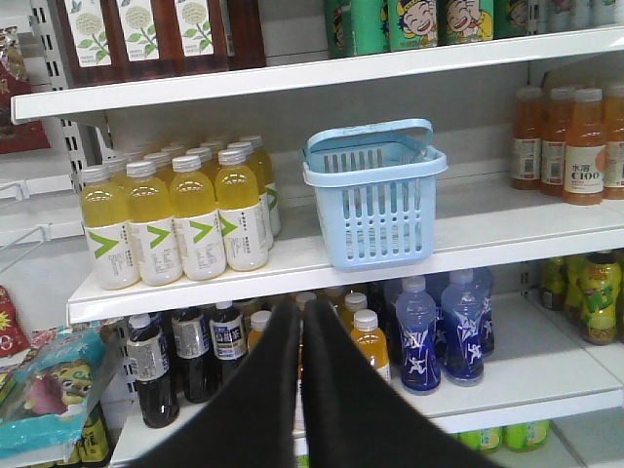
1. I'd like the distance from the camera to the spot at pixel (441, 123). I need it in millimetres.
1027 mm
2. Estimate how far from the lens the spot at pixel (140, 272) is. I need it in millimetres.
726 mm
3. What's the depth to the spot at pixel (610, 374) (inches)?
33.8 in
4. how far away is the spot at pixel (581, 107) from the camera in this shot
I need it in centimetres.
81.3 cm
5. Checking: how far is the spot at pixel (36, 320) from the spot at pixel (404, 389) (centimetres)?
79.9 cm
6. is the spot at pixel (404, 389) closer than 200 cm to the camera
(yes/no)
Yes
